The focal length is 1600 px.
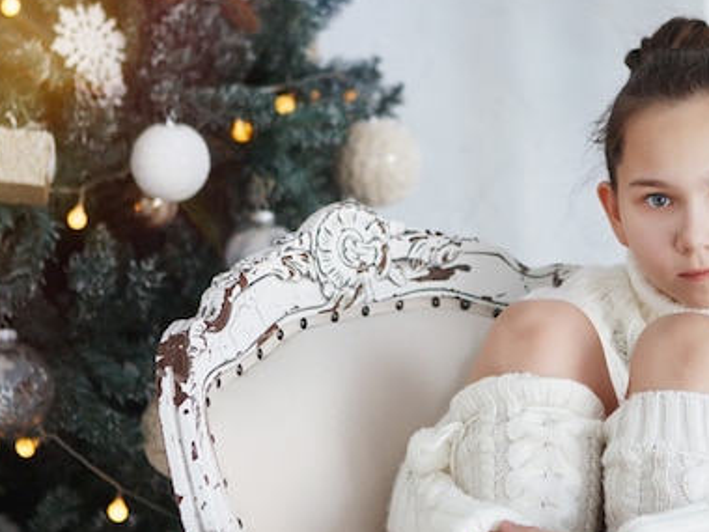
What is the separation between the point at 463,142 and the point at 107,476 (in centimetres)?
114

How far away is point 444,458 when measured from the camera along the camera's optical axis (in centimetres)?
157

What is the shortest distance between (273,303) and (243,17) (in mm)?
766

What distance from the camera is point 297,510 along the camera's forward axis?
5.40ft

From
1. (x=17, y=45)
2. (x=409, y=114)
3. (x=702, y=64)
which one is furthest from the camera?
(x=409, y=114)

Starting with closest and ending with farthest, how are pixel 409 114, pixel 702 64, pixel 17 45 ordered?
pixel 702 64
pixel 17 45
pixel 409 114

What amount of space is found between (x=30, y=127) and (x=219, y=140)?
0.30 m

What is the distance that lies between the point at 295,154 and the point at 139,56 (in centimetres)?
27

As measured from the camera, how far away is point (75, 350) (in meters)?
2.42

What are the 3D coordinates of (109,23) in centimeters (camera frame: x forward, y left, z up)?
(228, 35, 34)

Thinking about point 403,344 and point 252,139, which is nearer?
point 403,344

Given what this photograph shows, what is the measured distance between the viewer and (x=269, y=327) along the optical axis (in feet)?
5.59

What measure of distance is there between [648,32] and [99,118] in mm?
1353

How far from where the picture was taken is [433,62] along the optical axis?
322cm

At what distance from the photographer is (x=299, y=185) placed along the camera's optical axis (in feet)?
7.84

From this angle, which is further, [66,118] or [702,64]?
[66,118]

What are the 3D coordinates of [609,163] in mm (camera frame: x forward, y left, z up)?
(1702, -273, 110)

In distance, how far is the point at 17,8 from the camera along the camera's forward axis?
2.22 metres

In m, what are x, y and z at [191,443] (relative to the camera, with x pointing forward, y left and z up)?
(1.58, 0.16, -0.17)

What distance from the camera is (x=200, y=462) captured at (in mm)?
1578

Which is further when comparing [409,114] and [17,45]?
[409,114]

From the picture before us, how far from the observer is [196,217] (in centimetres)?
247

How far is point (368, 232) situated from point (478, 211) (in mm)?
1444
